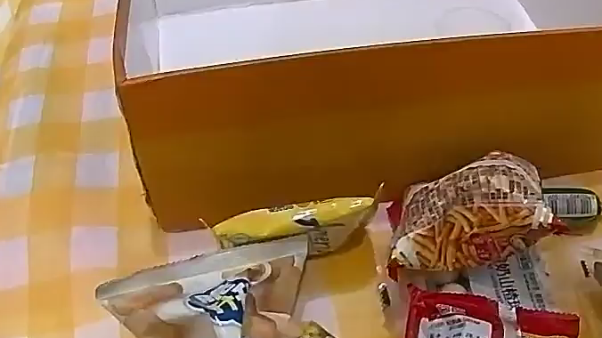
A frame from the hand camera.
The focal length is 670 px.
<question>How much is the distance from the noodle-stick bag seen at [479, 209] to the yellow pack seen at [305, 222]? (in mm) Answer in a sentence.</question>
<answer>It's about 82 millimeters.</answer>
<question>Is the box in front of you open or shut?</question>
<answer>The box is open at the top, showing its white inside.</answer>
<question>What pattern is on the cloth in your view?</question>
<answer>The cloth has a yellow-and-white checked pattern.</answer>
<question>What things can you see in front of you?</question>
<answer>I can see an orange box with a white inside and several snack packets on a yellow-and-white checked cloth.</answer>
